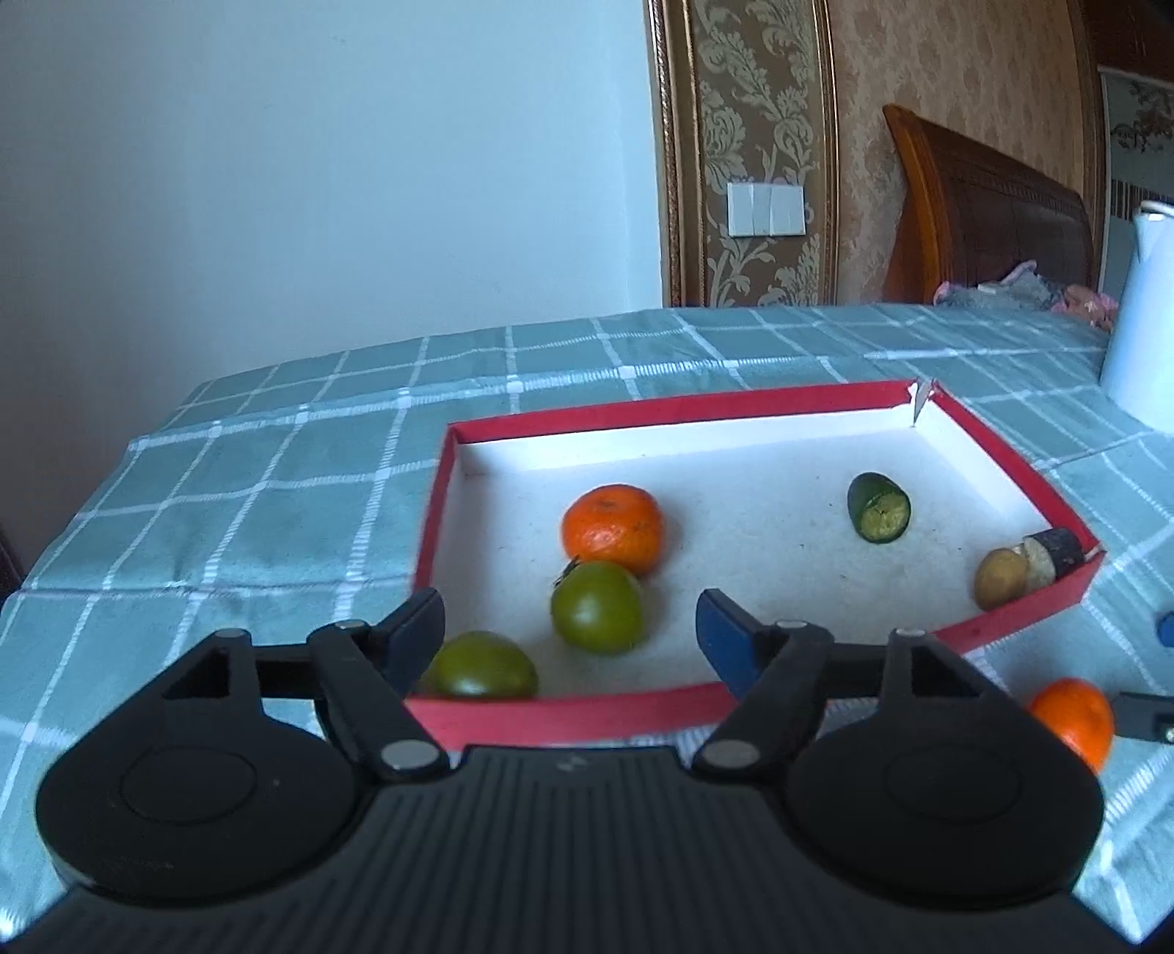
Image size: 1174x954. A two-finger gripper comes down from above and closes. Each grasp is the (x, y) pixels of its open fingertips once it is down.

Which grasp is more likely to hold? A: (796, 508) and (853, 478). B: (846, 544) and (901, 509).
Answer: B

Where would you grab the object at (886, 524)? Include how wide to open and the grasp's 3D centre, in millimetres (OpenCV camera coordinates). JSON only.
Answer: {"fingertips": [[841, 492], [883, 546]], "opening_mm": 47, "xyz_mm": [149, 28, 251]}

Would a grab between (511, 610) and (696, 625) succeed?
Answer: Yes

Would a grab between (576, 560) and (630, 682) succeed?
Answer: No

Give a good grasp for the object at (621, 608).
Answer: [[525, 631], [672, 625]]

